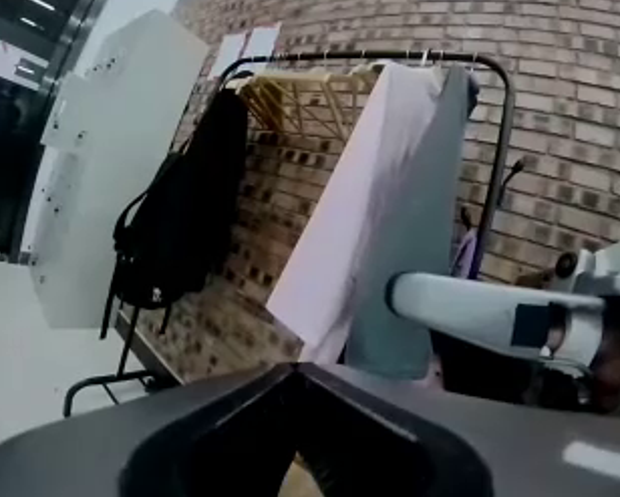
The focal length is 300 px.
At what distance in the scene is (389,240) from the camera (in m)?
0.413

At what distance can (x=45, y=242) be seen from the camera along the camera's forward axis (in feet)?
4.904

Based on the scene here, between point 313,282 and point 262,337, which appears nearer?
point 313,282

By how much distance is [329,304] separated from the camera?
448mm

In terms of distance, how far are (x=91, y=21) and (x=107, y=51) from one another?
0.562 metres

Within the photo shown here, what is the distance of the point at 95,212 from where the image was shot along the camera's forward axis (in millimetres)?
1364

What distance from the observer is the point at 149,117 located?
4.695 feet

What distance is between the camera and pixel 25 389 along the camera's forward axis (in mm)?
908

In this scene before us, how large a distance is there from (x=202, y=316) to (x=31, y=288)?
1.387 meters

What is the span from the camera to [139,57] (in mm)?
1261

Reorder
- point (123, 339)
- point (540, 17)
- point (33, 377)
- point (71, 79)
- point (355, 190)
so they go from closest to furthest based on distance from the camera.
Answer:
point (355, 190)
point (540, 17)
point (33, 377)
point (71, 79)
point (123, 339)

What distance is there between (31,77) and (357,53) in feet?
7.667

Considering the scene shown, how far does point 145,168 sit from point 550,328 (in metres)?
1.795

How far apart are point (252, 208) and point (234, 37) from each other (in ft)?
3.498

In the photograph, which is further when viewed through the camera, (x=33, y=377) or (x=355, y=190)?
(x=33, y=377)

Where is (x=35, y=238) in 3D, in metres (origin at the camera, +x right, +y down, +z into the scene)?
(-1.933, -0.037, 1.671)

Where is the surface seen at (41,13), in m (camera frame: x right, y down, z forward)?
(-1.910, -1.664, 1.315)

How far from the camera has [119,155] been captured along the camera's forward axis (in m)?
1.372

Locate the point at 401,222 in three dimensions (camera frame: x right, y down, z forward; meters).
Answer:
(0.127, -0.035, 0.411)

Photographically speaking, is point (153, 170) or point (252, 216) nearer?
point (252, 216)

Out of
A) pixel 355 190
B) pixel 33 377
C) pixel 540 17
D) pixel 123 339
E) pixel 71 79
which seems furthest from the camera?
pixel 123 339

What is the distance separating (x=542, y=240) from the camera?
69.4 centimetres

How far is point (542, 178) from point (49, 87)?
2.873 metres
